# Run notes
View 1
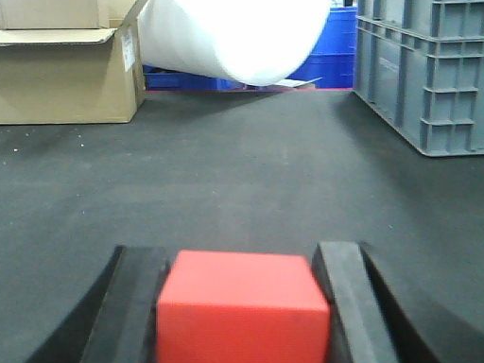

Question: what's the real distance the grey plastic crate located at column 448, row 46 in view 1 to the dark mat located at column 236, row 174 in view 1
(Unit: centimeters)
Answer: 44

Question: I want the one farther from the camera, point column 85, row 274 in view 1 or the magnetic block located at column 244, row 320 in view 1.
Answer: point column 85, row 274 in view 1

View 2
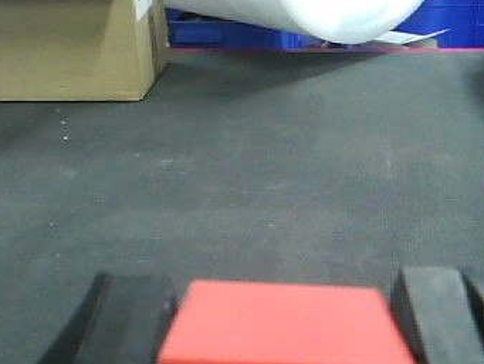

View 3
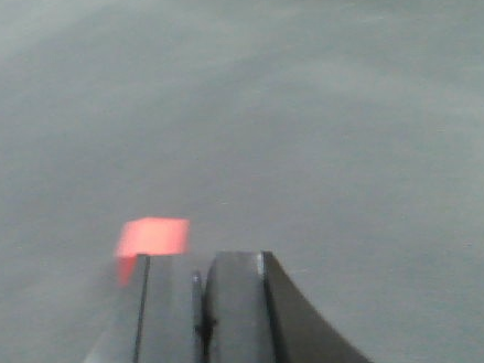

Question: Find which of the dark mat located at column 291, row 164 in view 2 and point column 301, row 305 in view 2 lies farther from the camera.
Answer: dark mat located at column 291, row 164 in view 2

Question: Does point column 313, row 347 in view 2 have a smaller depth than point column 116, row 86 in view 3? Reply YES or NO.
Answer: YES

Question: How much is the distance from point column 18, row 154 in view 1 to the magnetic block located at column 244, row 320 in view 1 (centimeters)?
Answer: 105

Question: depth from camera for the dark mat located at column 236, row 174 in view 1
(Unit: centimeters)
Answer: 88

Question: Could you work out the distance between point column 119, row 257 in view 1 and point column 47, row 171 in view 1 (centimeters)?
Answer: 90

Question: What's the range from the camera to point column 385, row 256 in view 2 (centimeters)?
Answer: 67

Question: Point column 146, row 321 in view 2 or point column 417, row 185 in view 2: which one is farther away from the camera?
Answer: point column 417, row 185 in view 2

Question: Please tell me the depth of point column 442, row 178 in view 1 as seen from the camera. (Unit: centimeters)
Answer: 83

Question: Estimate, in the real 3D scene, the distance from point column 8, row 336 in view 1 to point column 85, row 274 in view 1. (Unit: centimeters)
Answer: 12

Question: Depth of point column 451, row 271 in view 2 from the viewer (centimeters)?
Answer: 10

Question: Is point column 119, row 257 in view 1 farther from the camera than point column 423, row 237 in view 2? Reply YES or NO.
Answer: NO

